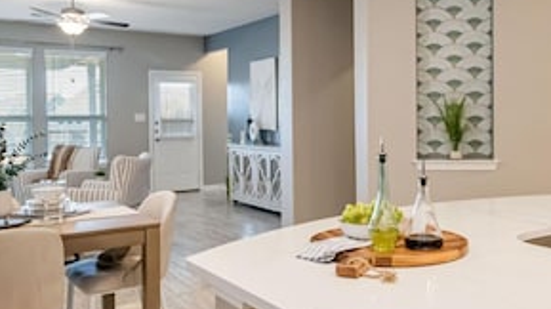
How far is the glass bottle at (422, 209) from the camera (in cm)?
163.3
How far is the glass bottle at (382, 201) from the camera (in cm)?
154.2
